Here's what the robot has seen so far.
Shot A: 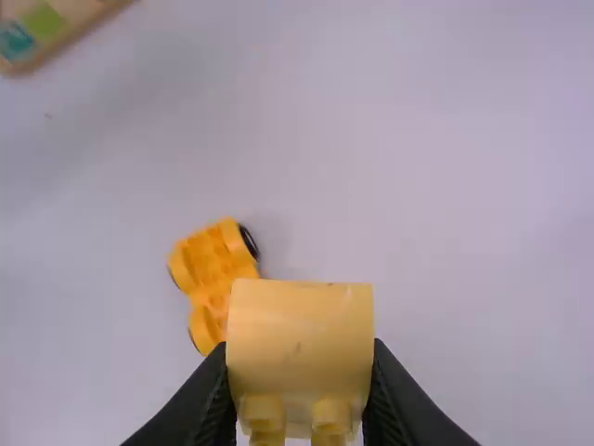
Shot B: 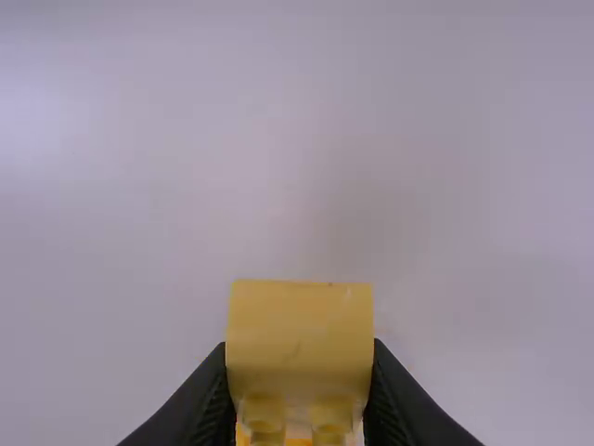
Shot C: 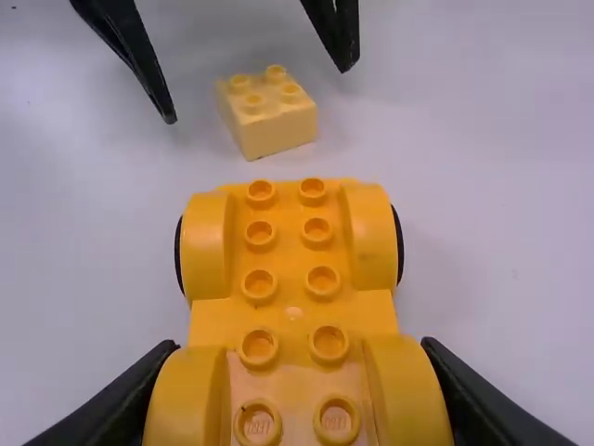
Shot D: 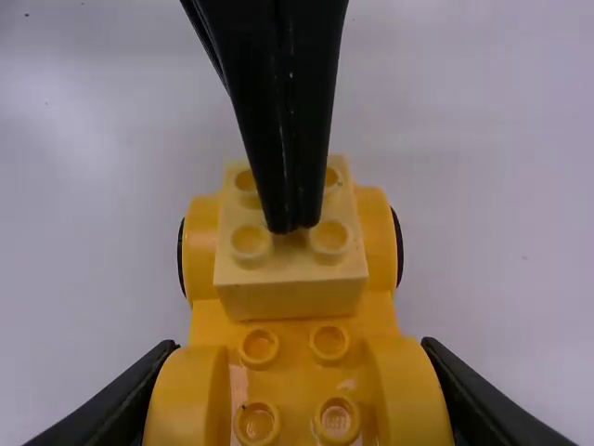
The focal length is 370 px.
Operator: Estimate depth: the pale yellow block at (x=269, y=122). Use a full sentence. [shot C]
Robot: The depth at the pale yellow block at (x=269, y=122) is 14.4 cm.
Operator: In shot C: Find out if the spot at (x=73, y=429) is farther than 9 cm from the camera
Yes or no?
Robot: no
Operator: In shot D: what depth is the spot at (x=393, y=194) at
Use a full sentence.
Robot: The spot at (x=393, y=194) has a depth from the camera of 14.1 cm.
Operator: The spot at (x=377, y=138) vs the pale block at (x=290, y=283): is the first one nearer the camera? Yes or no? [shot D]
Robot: no
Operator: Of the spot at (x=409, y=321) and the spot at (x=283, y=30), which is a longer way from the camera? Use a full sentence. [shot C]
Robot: Seen from the camera, of the spot at (x=409, y=321) and the spot at (x=283, y=30) the further one is the spot at (x=283, y=30).
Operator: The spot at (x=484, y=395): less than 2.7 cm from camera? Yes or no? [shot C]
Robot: no
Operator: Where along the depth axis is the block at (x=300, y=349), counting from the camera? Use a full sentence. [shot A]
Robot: The camera sees the block at (x=300, y=349) at a depth of 7.8 cm.
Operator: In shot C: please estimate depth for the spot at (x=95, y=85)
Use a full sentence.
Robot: The distance between the camera and the spot at (x=95, y=85) comes out to 19.8 cm.
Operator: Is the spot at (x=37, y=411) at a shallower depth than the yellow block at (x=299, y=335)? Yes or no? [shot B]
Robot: no
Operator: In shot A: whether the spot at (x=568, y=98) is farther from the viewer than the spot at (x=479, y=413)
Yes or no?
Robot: yes
